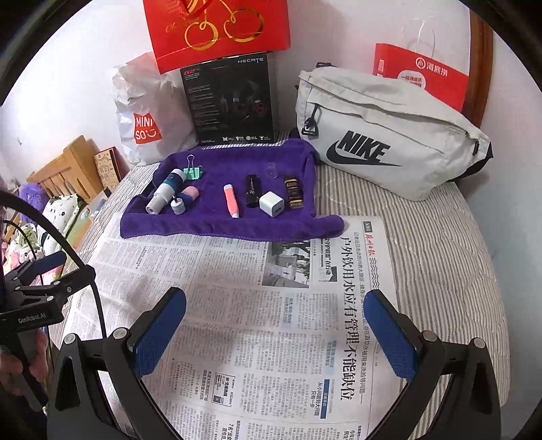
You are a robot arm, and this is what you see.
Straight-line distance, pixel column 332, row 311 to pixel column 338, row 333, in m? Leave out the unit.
0.028

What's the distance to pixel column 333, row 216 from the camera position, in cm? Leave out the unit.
28.2

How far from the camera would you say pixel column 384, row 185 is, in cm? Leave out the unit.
34.8

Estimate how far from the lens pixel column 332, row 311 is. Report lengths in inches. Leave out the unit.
9.0

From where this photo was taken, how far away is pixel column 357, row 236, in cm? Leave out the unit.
29.0

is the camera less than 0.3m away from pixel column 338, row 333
yes

